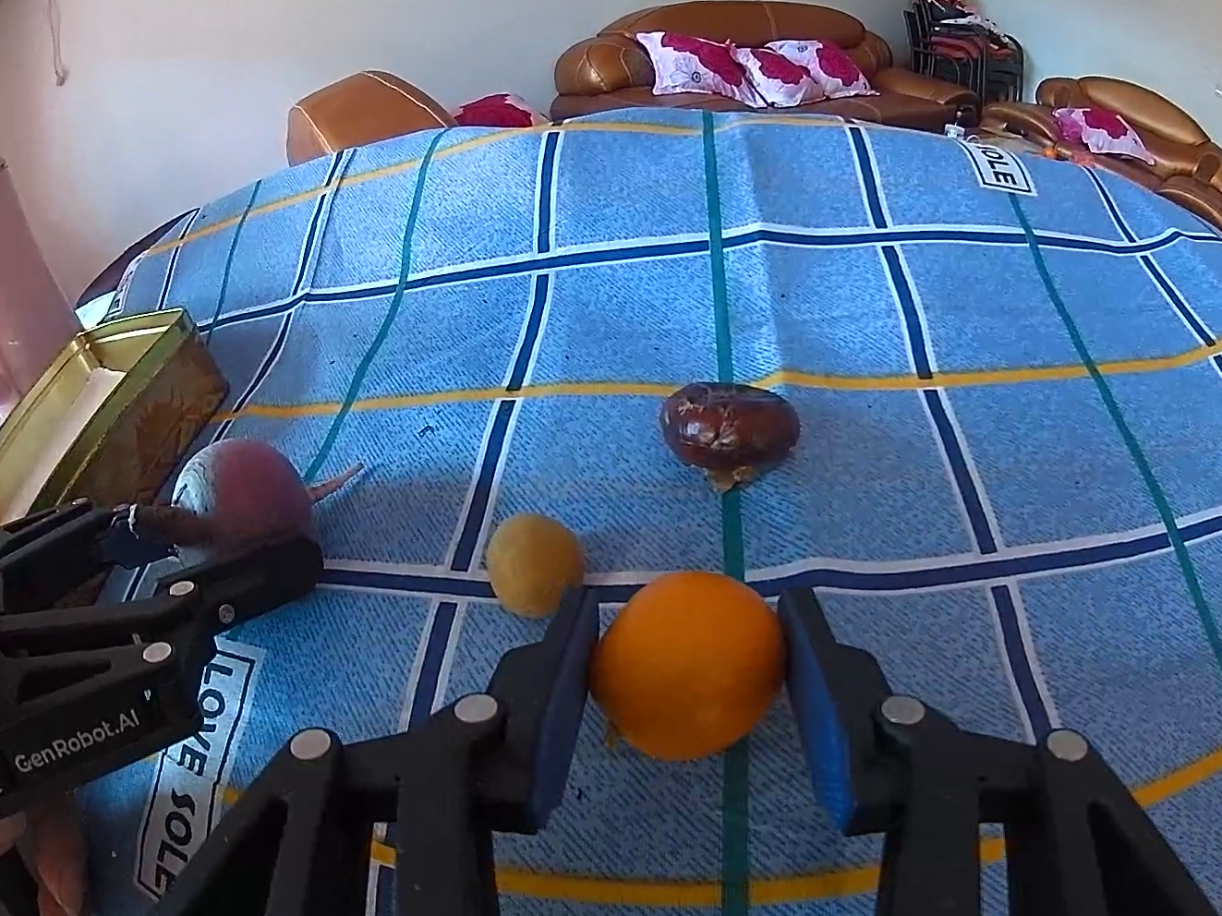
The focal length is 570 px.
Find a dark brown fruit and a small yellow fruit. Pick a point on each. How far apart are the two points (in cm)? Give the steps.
Dark brown fruit: pixel (731, 425), depth ≈ 15.2 cm
Small yellow fruit: pixel (535, 563), depth ≈ 13.2 cm
Difference across the image ≈ 5.9 cm
Depth difference = 15.2 - 13.2 = 2.0 cm
Straight-line distance = √(difference across the image² + depth difference²) = √(5.9² + 2.0²) = 6.2 cm
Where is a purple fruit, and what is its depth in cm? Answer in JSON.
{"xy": [244, 494], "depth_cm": 12.0}
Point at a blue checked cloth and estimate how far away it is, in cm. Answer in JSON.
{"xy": [955, 300], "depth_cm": 20.7}
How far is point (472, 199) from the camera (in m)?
0.25
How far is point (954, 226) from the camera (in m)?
0.22
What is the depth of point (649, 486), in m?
0.17
